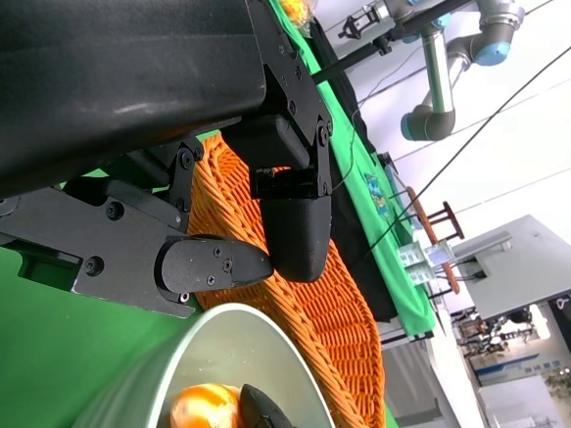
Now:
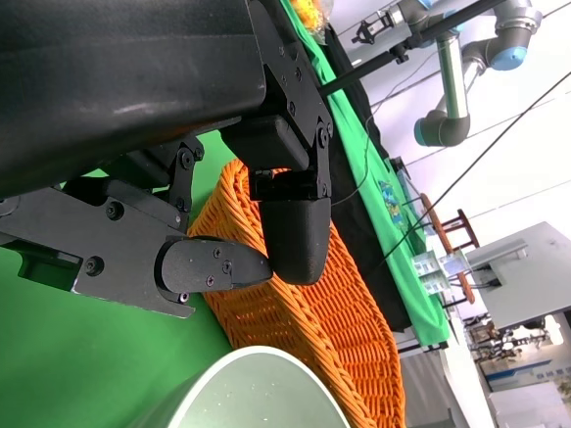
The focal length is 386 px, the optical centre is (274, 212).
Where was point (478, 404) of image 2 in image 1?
[464, 395]
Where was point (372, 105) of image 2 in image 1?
[360, 100]
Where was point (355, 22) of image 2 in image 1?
[342, 18]
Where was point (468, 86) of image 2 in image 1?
[453, 81]
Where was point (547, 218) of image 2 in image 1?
[532, 211]
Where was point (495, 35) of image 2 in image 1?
[479, 31]
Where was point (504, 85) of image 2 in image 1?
[489, 81]
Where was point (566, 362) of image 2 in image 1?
[553, 356]
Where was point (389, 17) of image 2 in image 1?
[375, 12]
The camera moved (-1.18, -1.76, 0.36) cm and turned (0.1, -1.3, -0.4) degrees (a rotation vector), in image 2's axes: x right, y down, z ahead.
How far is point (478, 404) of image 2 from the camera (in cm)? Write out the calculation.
Same point in image 1: (464, 395)
Lens distortion: small
With the camera's turn undone = (464, 395) rotated by (-0.1, 1.3, 0.4) degrees = (474, 399)
Disparity in y = 399 - 404 = -5 px, too small to triangulate
Depth ≈ 119.1 cm
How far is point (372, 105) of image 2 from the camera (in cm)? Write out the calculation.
Same point in image 1: (360, 100)
Lens distortion: small
With the camera's turn undone = (360, 100) rotated by (-0.1, 1.3, 0.4) degrees = (370, 101)
Disparity in y = 101 - 105 = -4 px, too small to triangulate
Depth ≈ 174.7 cm
